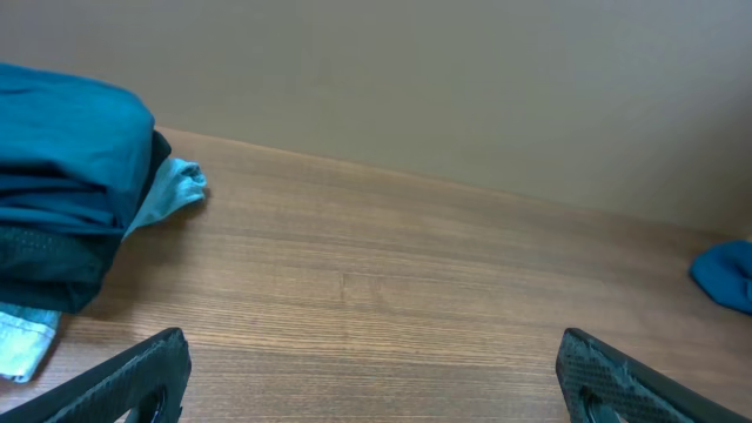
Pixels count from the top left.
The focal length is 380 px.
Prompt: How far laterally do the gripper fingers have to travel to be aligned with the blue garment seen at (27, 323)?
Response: 22.1cm to the left

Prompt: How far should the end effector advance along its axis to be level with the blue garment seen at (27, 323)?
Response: 11.3cm

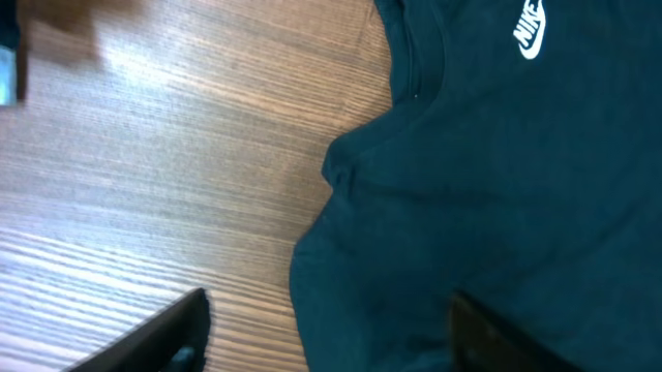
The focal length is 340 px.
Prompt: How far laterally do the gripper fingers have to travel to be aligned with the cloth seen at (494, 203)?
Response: 12.9cm to the right

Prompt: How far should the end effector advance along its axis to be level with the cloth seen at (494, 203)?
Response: 15.9cm

